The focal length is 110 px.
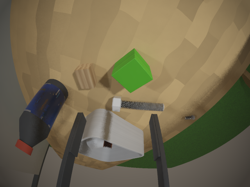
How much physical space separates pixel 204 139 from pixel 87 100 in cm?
284.7

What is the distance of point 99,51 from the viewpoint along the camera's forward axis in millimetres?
145

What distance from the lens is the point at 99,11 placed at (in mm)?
105

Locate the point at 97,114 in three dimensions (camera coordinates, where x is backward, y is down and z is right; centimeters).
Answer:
(-21.8, 4.4, -5.8)

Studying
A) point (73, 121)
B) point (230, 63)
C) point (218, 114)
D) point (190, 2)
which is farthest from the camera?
point (218, 114)

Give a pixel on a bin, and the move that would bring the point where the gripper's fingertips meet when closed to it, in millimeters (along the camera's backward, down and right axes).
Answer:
(113,134), offset (-95, 57, -14)

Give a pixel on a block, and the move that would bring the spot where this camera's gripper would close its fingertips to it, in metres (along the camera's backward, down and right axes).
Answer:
(132, 71), offset (-0.015, -0.051, 0.017)

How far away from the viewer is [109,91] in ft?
0.638

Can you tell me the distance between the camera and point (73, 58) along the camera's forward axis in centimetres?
15.2

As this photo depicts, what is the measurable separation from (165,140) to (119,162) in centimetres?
43.4

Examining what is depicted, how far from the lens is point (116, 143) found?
0.640ft

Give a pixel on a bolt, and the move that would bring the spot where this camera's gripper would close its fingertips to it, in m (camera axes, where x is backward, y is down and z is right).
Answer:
[135, 105], offset (-0.084, -0.004, 0.028)

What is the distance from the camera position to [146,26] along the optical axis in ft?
0.386

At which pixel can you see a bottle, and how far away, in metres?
(41, 115), 0.128 metres

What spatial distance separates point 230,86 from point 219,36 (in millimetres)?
133

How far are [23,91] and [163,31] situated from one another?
36.5 centimetres

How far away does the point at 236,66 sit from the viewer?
0.425 ft

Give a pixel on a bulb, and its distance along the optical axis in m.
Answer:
(97, 143), 0.281 m

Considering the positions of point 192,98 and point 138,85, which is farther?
point 192,98

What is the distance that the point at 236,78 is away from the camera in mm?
145

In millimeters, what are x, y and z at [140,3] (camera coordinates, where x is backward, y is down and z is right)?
(-97, -109, 19)

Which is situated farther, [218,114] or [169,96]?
[218,114]
